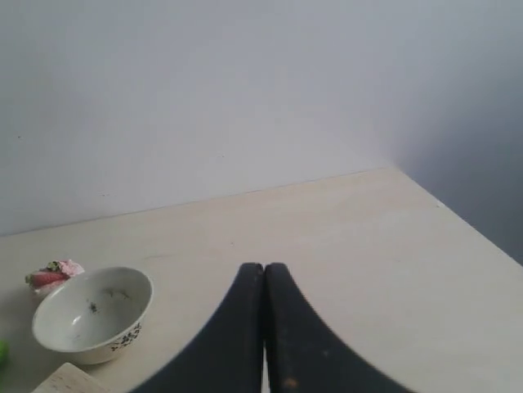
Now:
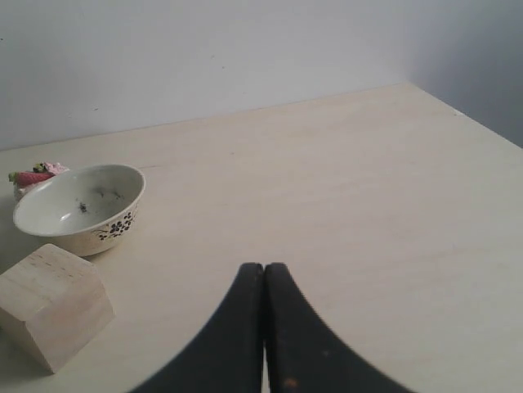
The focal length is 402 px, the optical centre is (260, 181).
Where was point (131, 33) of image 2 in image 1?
[141, 131]
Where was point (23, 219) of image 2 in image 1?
[40, 329]
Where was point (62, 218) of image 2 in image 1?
[74, 320]
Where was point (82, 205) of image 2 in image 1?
[92, 305]
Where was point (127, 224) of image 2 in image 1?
[136, 333]
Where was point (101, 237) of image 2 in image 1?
[113, 349]
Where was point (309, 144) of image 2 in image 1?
[303, 235]
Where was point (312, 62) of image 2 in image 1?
[305, 152]
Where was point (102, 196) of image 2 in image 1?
[111, 295]
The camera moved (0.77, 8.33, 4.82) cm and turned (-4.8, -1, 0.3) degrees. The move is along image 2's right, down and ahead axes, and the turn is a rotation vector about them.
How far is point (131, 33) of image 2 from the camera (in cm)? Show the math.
Same point in image 1: (141, 131)
Lens distortion: small
Corrected for the turn = (141, 131) rotated by (4.8, 1, -0.3) degrees = (147, 97)
Shift in y = 97 - 33 = 64 px
Pixels from centre = 97 - 181 = -84 px
Depth = (focal length * move down - pixels from centre * move ahead) / shift = (402 * 8.33 - (-84) * 4.82) / 64 = (3348.66 - (-404.88)) / 64 = 3753.54 / 64 = 58.6 cm
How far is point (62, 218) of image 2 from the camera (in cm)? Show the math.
Same point in image 1: (74, 320)
Lens distortion: small
Corrected for the turn = (74, 320) rotated by (4.8, 1, -0.3) degrees = (88, 283)
Shift in y = 283 - 218 = 65 px
Pixels from centre = 283 - 181 = 102 px
Depth = (focal length * move down - pixels from centre * move ahead) / shift = (402 * 8.33 - 102 * 4.82) / 65 = (3348.66 - 491.64) / 65 = 2857.02 / 65 = 44.0 cm
